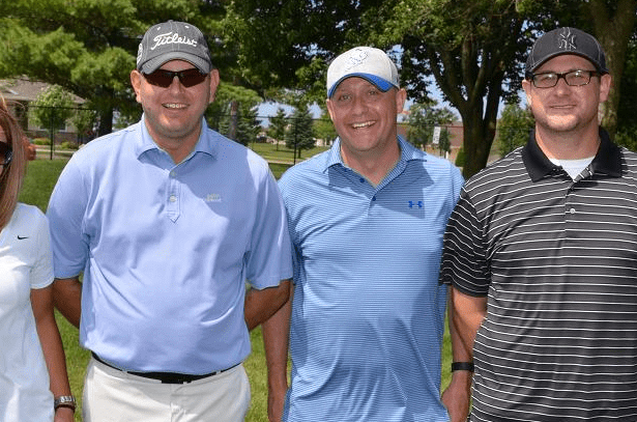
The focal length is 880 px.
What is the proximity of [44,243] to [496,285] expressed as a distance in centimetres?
169

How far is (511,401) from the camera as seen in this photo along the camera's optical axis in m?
3.32

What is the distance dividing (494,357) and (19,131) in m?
1.94

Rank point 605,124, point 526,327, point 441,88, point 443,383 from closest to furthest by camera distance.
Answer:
1. point 526,327
2. point 443,383
3. point 605,124
4. point 441,88

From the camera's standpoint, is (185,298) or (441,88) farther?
(441,88)

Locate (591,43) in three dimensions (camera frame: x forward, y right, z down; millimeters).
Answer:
(3481, 1051, -644)

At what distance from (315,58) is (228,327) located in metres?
23.7

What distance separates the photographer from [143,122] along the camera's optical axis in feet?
11.7

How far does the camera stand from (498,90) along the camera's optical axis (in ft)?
103

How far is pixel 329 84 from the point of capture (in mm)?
3718

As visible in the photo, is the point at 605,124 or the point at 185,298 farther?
the point at 605,124

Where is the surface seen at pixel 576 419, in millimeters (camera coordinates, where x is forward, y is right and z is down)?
(3272, 956, 773)

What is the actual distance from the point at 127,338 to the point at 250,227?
0.64 m

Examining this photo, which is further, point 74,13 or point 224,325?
point 74,13

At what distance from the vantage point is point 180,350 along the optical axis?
3.31 metres

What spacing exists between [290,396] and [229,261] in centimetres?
66

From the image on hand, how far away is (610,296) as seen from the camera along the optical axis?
3237 millimetres

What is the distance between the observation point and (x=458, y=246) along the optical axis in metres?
3.46

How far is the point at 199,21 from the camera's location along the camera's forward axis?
3274 centimetres

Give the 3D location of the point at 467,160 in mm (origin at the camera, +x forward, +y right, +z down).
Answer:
(29778, 4974, -1682)

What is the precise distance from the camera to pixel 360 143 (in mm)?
3605

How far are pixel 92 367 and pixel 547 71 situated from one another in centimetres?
213

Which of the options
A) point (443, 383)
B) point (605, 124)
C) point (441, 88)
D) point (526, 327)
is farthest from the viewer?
point (441, 88)
